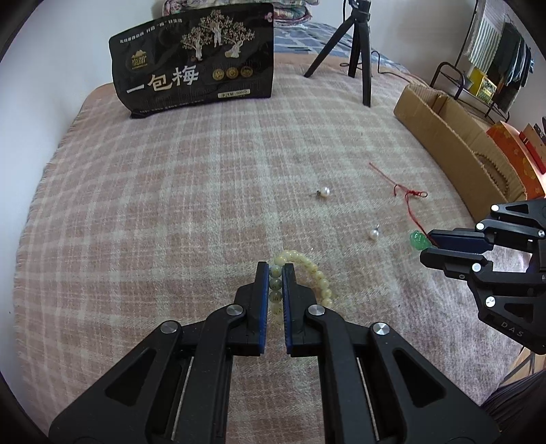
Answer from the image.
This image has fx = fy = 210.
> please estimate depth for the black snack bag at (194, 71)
9.0 inches
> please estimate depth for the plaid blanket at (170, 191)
7.3 inches
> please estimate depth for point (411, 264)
6.3 inches
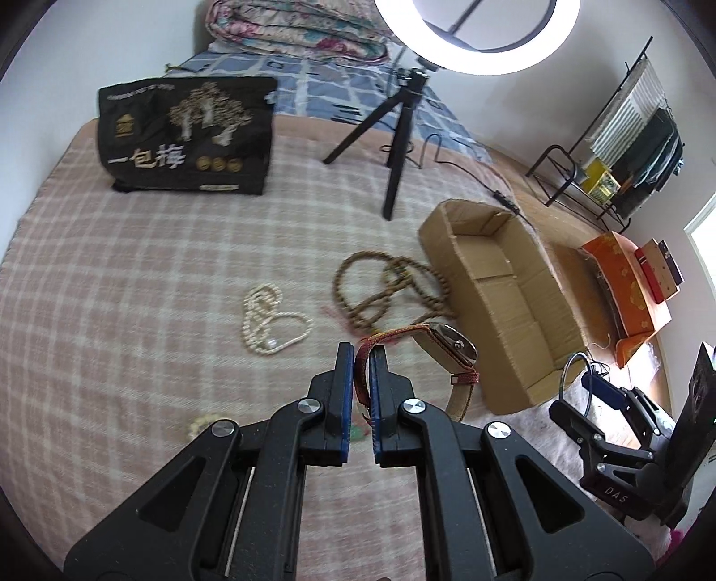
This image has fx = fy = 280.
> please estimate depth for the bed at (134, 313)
7.7 inches
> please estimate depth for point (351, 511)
6.7 inches
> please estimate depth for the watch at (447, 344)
4.9 inches
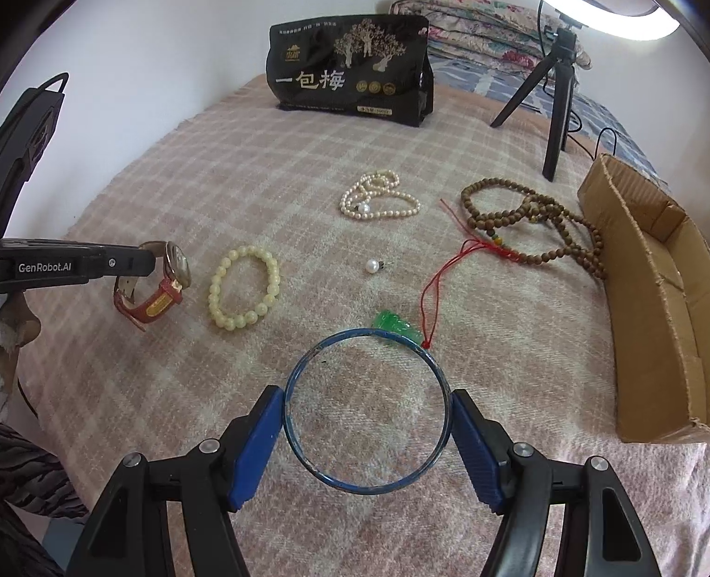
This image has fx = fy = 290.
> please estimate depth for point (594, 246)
7.1 inches
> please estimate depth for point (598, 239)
6.8 inches
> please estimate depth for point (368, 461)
4.7 inches
